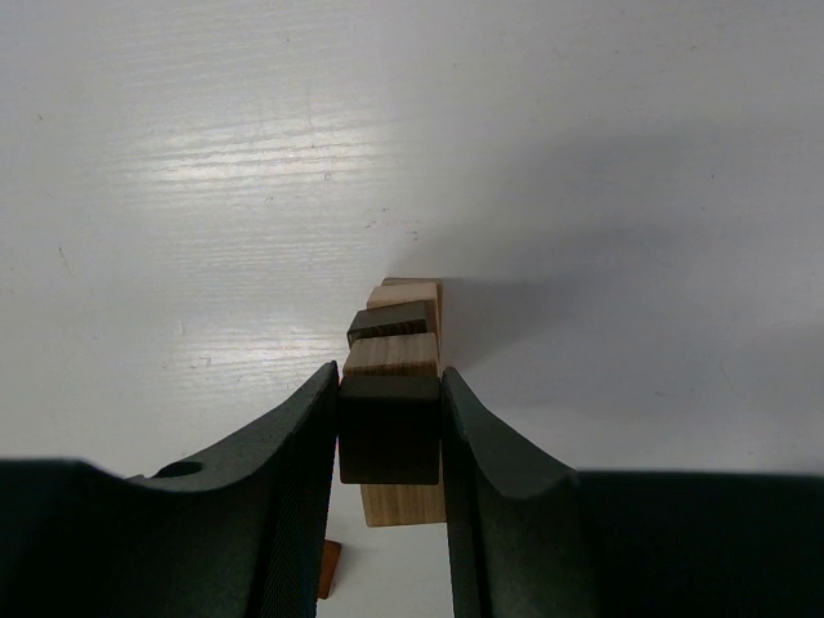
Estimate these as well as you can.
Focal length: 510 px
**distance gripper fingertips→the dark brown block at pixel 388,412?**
1.5cm

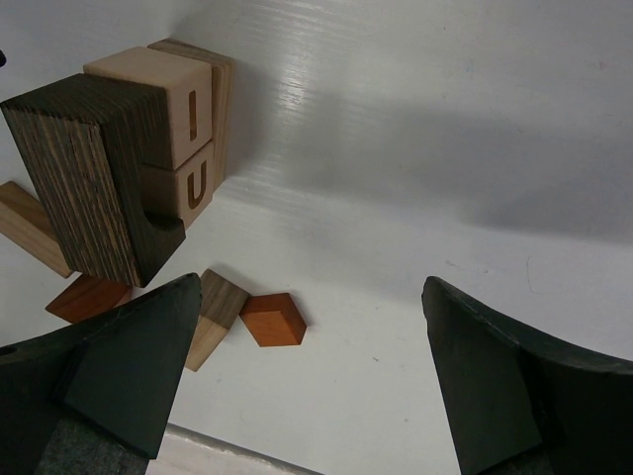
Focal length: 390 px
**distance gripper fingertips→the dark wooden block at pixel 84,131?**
8.8cm

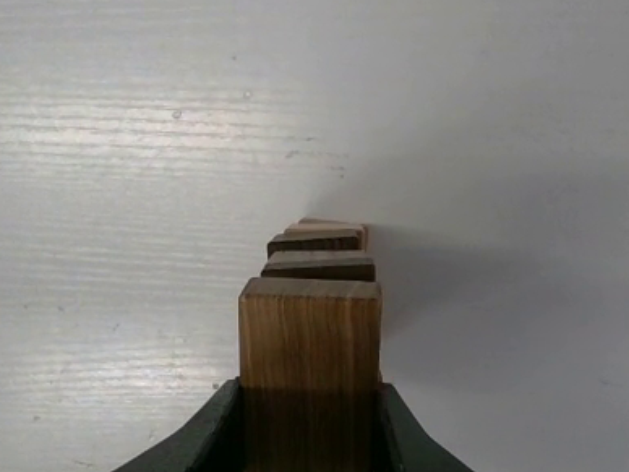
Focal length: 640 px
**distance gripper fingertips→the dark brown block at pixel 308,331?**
1.8cm

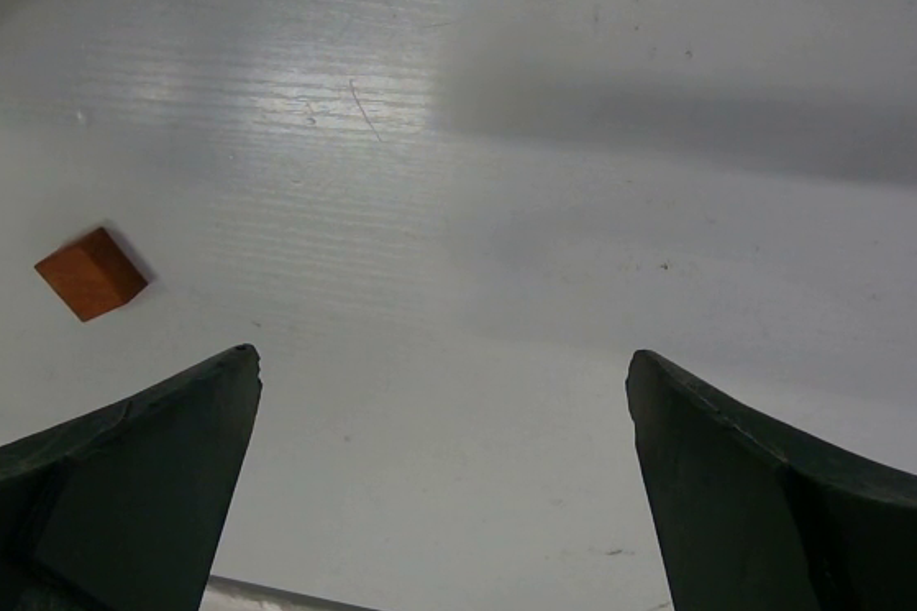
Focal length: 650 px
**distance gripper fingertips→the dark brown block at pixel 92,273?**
17.6cm

